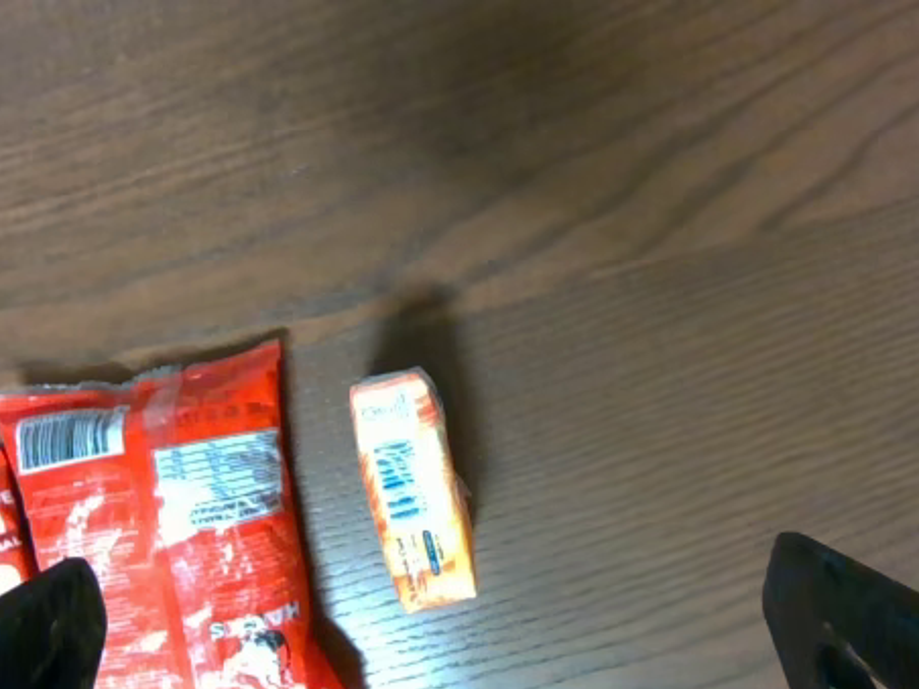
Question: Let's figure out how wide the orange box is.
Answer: roughly 1.1 inches

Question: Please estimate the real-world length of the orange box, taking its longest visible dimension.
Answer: roughly 3.0 inches

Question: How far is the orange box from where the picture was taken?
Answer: roughly 8.2 inches

